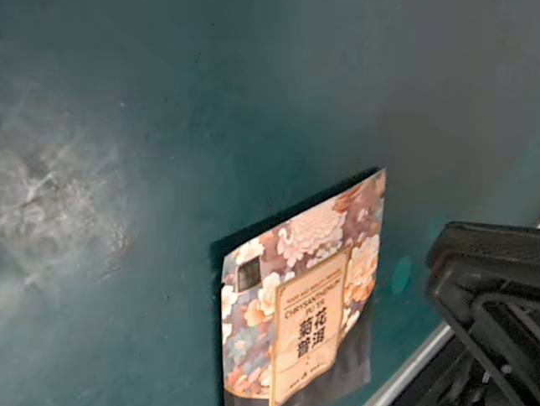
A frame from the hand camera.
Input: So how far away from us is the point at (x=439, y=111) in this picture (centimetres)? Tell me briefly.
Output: From the lens, the point at (x=439, y=111) is about 22.5 cm away.
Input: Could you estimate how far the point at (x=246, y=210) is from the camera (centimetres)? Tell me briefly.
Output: From the viewpoint of this photo, the point at (x=246, y=210) is 16.2 cm away.
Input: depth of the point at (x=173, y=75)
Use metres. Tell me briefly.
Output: From the lens, the point at (x=173, y=75) is about 0.130 m away.
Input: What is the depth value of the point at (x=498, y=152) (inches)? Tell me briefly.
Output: The point at (x=498, y=152) has a depth from the camera of 10.9 in.
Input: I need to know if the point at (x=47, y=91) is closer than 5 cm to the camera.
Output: Nope.
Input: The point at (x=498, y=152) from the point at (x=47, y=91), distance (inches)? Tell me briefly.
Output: The distance of the point at (x=498, y=152) from the point at (x=47, y=91) is about 8.7 in.
